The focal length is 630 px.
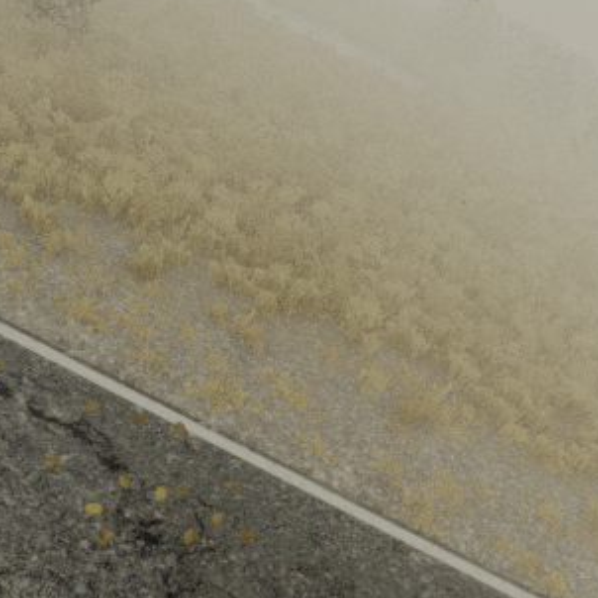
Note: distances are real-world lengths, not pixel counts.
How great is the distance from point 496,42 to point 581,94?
487 cm

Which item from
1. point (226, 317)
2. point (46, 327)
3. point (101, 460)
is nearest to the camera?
point (101, 460)

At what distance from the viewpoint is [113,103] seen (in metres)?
11.6

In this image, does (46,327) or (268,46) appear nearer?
(46,327)

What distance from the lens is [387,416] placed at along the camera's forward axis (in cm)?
803

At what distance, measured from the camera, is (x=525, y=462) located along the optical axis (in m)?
8.34

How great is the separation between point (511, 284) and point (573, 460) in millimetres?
4164

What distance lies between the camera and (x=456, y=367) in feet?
29.0

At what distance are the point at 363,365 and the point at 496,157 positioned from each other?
12636 mm

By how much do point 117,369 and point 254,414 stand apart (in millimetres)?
1613

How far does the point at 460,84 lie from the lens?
26.5m

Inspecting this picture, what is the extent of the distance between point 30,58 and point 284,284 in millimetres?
7806

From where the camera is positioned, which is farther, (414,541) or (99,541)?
(414,541)

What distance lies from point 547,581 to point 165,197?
25.5 ft

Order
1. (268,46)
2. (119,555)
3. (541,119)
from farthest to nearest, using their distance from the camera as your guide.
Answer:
(541,119)
(268,46)
(119,555)

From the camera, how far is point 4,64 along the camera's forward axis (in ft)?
40.2

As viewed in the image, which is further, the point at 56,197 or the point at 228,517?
the point at 56,197

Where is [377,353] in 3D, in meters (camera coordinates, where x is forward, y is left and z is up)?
(9.12, -1.11, -0.80)

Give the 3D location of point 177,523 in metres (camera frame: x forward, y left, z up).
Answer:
(5.42, 1.07, -1.97)

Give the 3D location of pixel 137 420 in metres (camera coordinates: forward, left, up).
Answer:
(6.22, 1.62, -1.23)

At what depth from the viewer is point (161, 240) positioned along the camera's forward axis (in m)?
9.42

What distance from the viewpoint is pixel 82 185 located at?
9356 mm

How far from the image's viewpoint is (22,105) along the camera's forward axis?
10995 mm
